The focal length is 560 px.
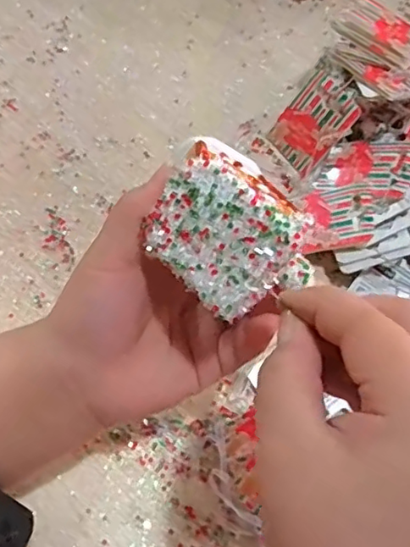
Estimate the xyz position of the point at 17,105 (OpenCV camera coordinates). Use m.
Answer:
(-0.142, -0.127, 0.406)

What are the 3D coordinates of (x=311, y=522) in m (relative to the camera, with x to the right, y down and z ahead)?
(0.030, 0.072, 0.168)

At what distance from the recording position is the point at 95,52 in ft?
1.432

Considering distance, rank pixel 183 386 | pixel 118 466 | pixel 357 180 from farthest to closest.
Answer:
pixel 357 180 > pixel 118 466 > pixel 183 386

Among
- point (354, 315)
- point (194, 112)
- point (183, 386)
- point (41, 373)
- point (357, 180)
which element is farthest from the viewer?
point (194, 112)

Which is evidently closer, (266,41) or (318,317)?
(318,317)

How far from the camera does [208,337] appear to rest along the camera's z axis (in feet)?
0.877

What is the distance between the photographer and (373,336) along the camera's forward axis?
176 mm

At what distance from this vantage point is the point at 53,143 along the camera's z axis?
0.397 m

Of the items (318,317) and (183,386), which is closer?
(318,317)

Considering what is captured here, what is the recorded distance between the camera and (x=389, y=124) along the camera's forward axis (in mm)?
395

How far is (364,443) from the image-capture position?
0.165 m

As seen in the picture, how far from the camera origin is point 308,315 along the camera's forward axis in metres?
0.197

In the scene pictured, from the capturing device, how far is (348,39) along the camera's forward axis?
386mm

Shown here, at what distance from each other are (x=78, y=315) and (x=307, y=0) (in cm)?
37.7

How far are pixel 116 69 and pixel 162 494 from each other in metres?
0.309

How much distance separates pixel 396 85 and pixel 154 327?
0.235 meters

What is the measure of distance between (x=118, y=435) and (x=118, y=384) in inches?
3.18

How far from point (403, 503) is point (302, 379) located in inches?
1.73

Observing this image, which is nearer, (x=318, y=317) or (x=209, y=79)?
(x=318, y=317)

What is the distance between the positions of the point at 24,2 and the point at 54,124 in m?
0.131

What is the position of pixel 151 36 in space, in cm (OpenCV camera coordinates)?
(-4.4, -19.3, 44.7)

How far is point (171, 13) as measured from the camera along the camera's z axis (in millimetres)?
458
